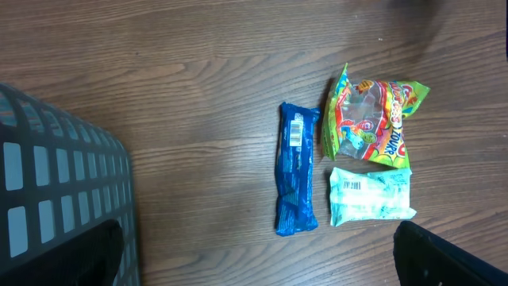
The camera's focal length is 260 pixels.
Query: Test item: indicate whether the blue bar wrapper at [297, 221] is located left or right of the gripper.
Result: right
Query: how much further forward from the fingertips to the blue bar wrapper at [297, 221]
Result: about 0.201 m
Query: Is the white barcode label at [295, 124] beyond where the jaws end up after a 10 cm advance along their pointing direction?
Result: yes
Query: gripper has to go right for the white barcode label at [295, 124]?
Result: yes
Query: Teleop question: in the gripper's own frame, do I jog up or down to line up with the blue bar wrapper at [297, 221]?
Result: down
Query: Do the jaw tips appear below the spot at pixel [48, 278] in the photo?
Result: no
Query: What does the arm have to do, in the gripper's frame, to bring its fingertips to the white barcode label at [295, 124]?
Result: right: 0.057 m / down: 0.063 m / forward: 0.267 m
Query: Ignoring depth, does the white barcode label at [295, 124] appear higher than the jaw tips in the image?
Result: yes
